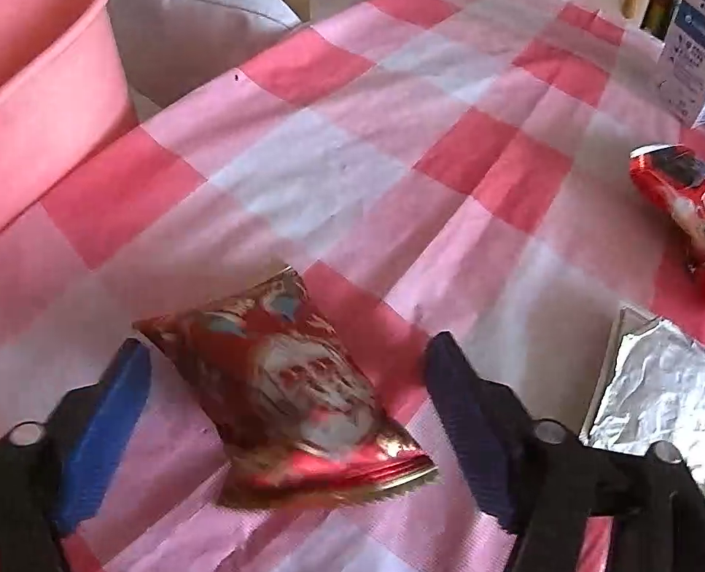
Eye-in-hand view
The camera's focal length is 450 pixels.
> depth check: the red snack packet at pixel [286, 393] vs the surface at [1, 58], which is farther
The surface at [1, 58].
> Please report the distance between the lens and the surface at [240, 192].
15.7 cm.
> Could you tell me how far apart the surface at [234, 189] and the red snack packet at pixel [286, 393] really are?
8.8 cm.
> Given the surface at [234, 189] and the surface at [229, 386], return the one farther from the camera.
The surface at [234, 189].
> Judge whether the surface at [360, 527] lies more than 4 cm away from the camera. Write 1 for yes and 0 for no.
1
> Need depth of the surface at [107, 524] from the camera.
9.4 cm.
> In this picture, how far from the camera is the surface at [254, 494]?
9.8 cm.
